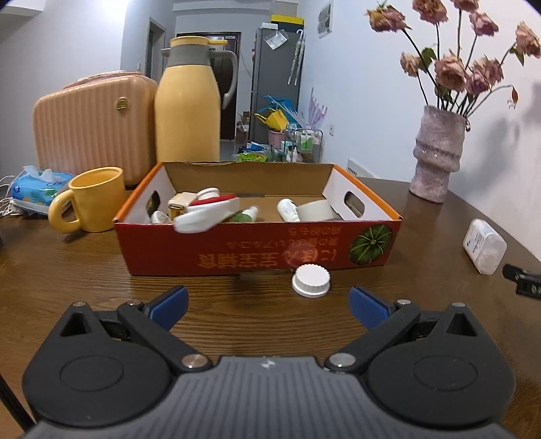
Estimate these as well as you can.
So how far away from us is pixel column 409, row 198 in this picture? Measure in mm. About 564 mm
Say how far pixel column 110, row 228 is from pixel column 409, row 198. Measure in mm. About 645 mm
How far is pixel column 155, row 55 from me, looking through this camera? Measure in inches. About 118.8 in
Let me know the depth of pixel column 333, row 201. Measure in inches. About 17.9 in
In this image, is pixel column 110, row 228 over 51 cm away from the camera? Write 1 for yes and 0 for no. 0
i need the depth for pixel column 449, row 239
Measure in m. About 0.393 m
